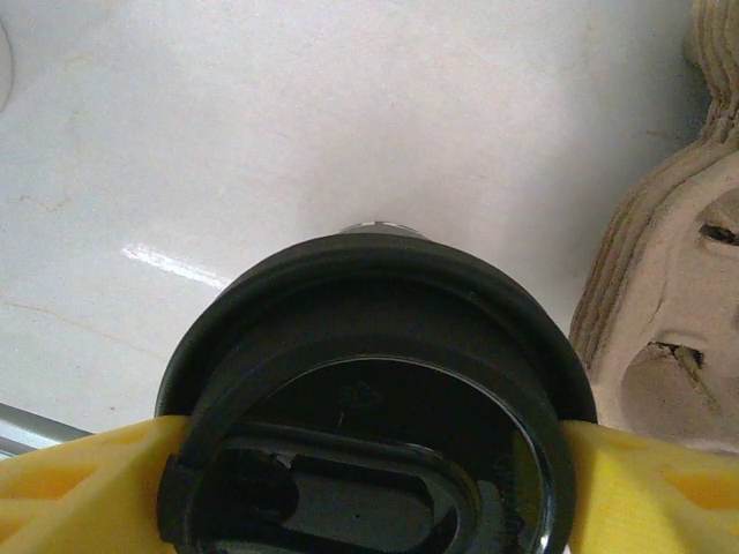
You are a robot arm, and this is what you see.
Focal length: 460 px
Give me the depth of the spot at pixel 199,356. 8cm
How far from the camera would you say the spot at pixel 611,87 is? 17cm
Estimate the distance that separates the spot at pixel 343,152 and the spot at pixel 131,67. 9cm
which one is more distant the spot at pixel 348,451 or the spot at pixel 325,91 The spot at pixel 325,91
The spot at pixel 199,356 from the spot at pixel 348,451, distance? 3cm
